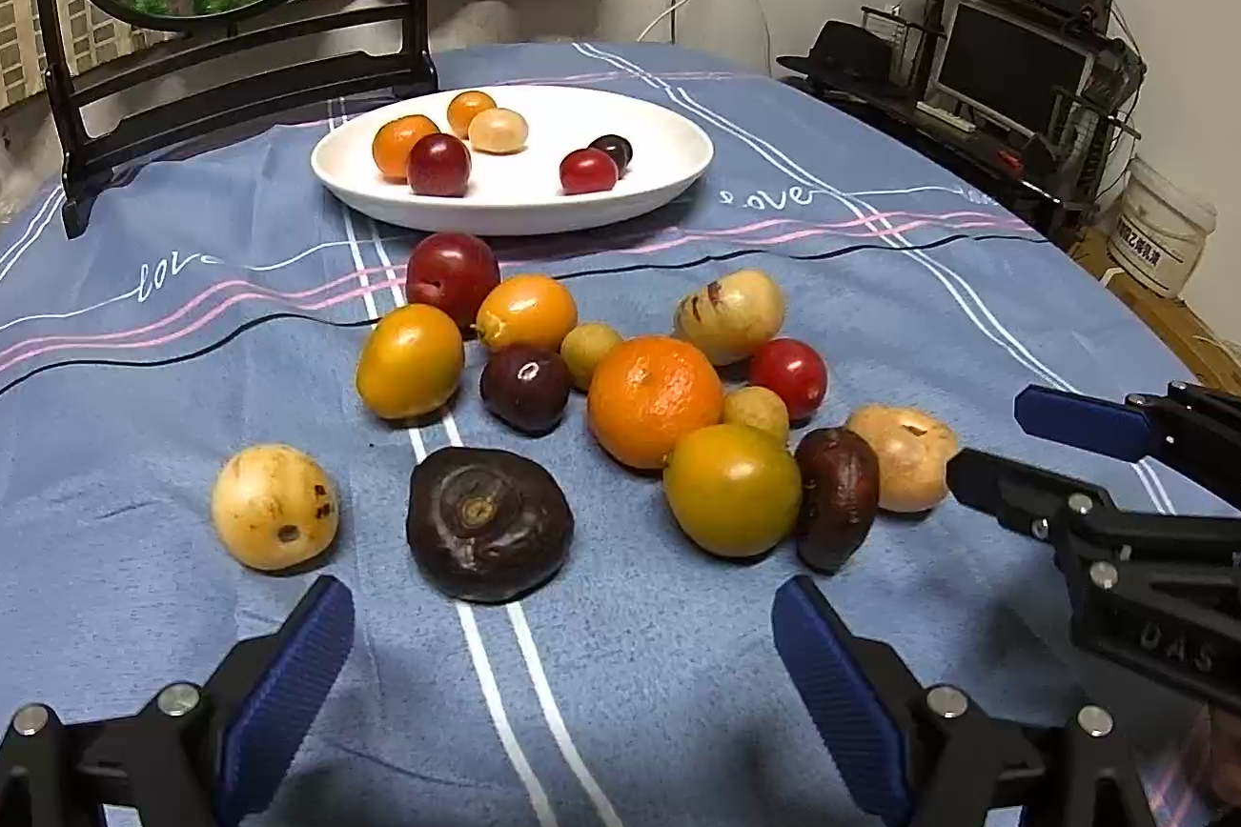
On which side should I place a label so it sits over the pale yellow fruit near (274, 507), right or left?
Left
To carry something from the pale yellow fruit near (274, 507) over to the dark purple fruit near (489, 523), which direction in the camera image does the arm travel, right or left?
Right
